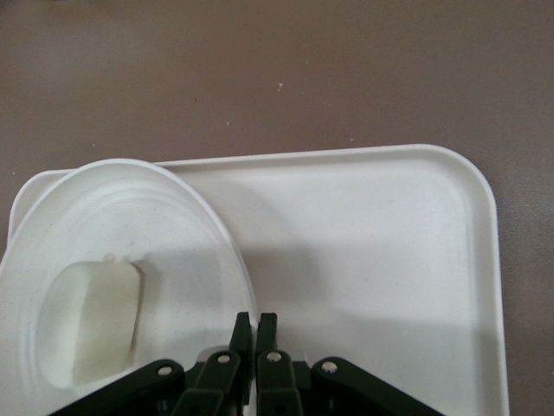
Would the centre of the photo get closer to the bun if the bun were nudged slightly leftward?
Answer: no
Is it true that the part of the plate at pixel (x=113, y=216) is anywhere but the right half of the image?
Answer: yes
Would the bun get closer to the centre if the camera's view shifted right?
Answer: no
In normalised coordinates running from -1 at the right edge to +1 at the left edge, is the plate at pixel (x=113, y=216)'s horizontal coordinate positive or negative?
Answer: positive
